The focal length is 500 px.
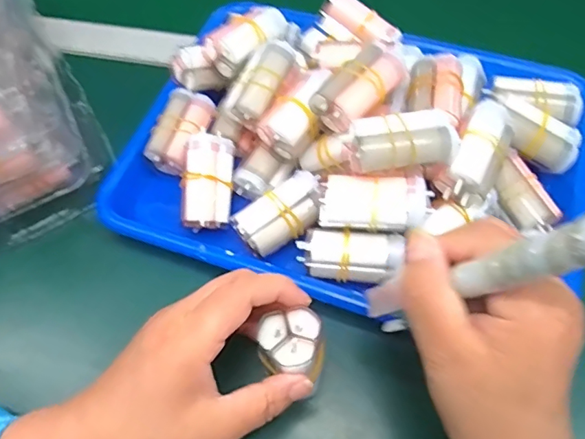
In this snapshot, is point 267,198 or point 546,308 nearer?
point 546,308

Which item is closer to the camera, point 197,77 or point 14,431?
point 14,431

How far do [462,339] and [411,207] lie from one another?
110mm

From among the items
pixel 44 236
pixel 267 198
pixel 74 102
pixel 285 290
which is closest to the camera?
pixel 285 290

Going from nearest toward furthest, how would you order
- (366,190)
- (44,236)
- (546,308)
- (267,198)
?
(546,308), (366,190), (267,198), (44,236)

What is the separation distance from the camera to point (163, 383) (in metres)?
0.240

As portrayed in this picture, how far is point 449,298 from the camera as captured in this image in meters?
0.222

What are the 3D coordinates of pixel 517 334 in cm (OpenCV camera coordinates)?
(9.3, 4.8, 20.8)

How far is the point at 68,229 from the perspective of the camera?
0.396m

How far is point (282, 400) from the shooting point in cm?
26.5

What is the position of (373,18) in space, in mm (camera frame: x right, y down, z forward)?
(65, -161, 401)

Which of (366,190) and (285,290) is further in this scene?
(366,190)

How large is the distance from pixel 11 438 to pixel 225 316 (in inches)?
5.02

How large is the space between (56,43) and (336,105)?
343mm

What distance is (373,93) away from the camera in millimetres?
330

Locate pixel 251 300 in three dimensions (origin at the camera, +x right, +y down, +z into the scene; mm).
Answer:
(-21, 42, 261)

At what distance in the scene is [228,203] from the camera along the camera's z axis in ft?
1.190

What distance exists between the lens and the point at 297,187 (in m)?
0.353

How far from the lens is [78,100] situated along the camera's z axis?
0.442 metres

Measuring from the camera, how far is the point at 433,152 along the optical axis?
308 millimetres

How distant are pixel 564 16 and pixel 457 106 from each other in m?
1.330

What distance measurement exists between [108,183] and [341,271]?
18.7 centimetres

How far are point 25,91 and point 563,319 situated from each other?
37.5 centimetres
